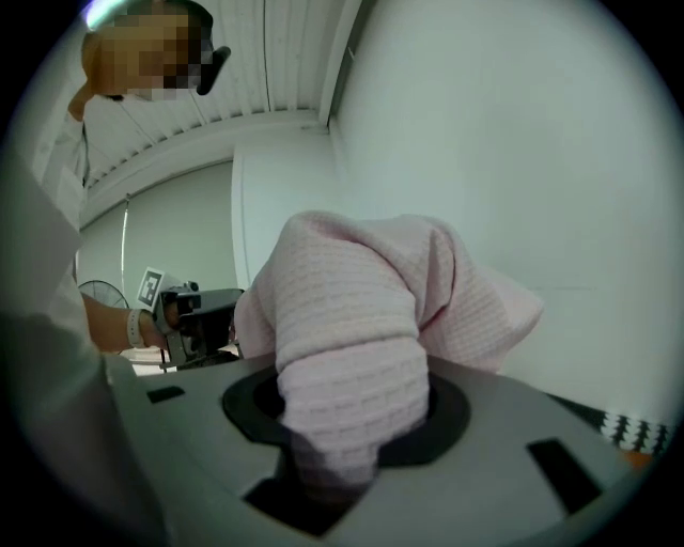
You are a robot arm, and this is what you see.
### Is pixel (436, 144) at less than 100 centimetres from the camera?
yes

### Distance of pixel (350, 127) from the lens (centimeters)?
roughly 109.4 centimetres

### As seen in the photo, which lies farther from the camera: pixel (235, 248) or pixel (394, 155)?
pixel (235, 248)

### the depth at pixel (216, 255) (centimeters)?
roughly 125.4 centimetres

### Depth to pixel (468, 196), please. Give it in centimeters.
roughly 41.4 centimetres

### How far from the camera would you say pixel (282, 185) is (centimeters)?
roughly 127.3 centimetres

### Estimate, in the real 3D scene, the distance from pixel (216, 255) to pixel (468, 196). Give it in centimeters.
roughly 178.2 centimetres

